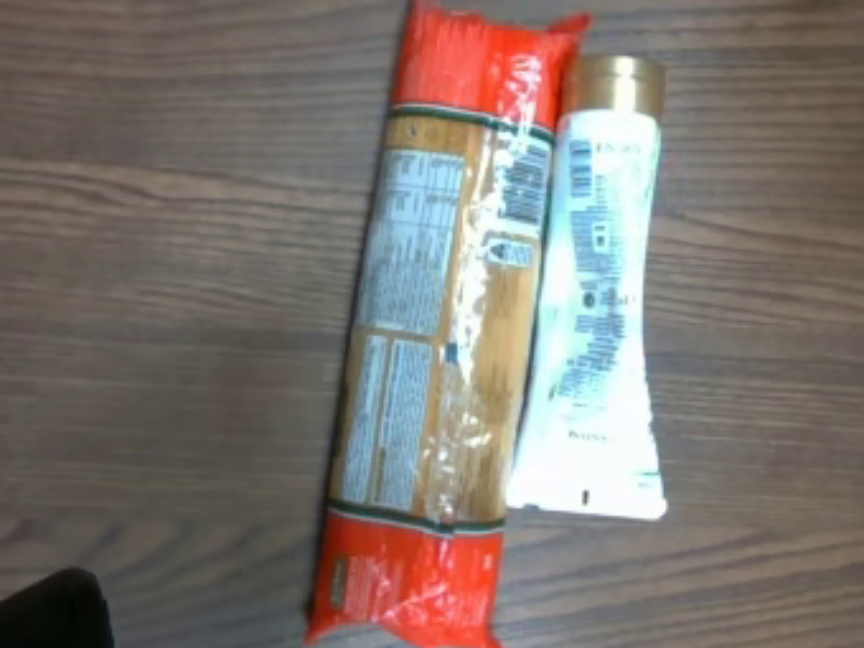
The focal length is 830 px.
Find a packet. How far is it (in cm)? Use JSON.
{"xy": [438, 351], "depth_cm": 36.0}
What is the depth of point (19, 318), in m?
0.366
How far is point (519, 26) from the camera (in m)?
0.405
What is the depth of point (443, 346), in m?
0.361
